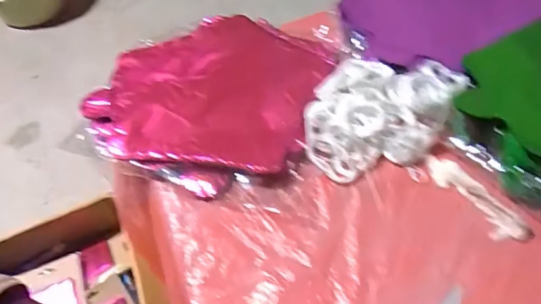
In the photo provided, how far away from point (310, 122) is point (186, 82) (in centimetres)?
15.4

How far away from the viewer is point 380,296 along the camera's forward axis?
36.4 cm

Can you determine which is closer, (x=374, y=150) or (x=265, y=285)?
(x=265, y=285)

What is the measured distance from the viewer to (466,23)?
587 mm

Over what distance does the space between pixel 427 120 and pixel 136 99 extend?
0.988 ft

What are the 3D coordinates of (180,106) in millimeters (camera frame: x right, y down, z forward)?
(-94, -48, 492)

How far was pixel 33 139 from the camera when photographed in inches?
59.34

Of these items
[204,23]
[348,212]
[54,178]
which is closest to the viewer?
[348,212]

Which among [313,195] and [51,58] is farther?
[51,58]

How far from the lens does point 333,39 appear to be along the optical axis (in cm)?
54.7

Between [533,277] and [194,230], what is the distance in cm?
28.6

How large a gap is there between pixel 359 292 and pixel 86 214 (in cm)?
70.7

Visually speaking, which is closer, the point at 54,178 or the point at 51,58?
the point at 54,178

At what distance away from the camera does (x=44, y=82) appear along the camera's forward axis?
1.64m

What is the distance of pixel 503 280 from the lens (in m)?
0.36

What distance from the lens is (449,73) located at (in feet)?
1.56

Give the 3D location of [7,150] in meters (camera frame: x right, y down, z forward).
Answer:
(-0.829, -0.005, 1.505)

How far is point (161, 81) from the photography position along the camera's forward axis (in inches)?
20.29

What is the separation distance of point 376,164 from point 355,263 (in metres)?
0.10

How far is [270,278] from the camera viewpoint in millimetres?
385

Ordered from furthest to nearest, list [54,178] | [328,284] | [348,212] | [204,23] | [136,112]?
[54,178]
[204,23]
[136,112]
[348,212]
[328,284]

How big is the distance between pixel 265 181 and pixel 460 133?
195mm

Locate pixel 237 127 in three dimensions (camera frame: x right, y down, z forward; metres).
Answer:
(-0.032, -0.025, 0.465)
